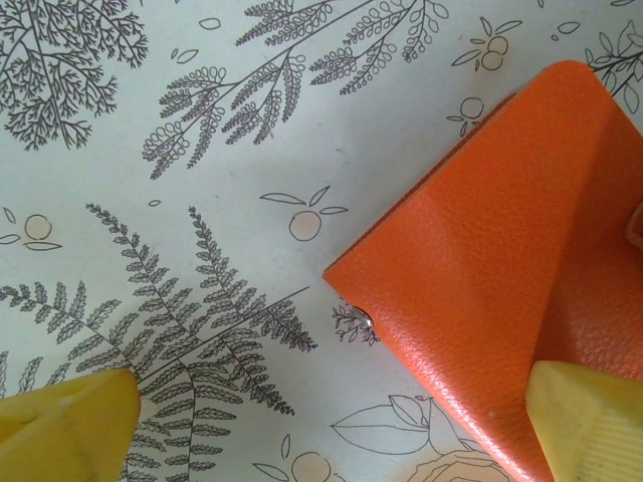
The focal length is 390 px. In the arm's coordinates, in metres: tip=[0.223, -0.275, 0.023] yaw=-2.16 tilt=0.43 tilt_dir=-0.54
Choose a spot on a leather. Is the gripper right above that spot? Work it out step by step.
Leather: at (503, 266)
Spot straight below the gripper: (333, 369)
Error right in the picture: about 0.040 m
Error up in the picture: about 0.028 m
Picture right, in the arm's axes = (cos(yaw), sin(yaw)) = (cos(-2.16), sin(-2.16)) = (-0.556, -0.831)
Picture up, in the arm's axes = (-sin(yaw), cos(yaw)) = (0.831, -0.556)
Move = error right * picture right + error up * picture up = 0.040 * (-0.556, -0.831) + 0.028 * (0.831, -0.556) = (0.001, -0.049) m
New position = tip + move = (0.223, -0.275) + (0.001, -0.049) = (0.224, -0.324) m
Length of the move = sqrt(0.001^2 + (-0.049)^2) = 0.049 m
Lined up (within 0.02 m)? 0.049 >= 0.02, so no
